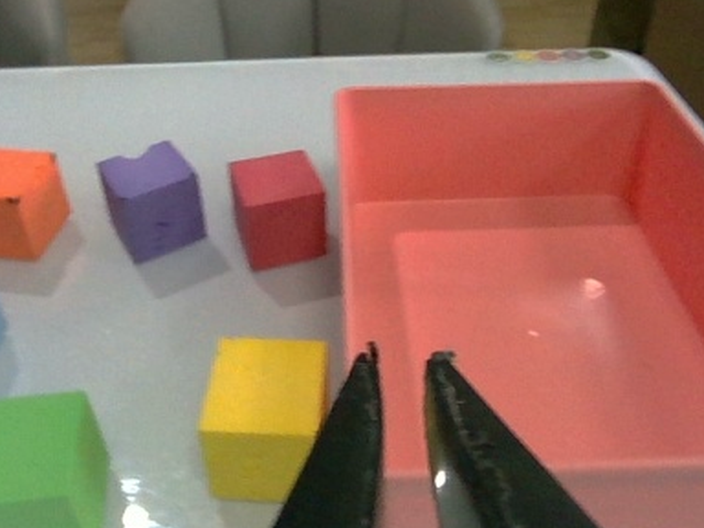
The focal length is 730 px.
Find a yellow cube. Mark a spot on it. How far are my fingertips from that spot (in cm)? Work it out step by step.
Where the fingertips would meet: at (369, 368), depth: about 10.0 cm
Yellow cube: at (266, 413), depth: about 36.4 cm
Ahead = object depth - fingertip depth = 36.4 - 10.0 = 26.4 cm
Right of the fingertips: about -3.1 cm
Down from the fingertips: about 8.2 cm
Straight-line distance = sqrt(ahead^2 + right^2 + down^2) = sqrt(26.4^2 + (-3.1)^2 + 8.2^2) = 27.8 cm
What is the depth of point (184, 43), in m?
0.954
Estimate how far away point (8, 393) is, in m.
0.460
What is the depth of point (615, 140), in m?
0.570
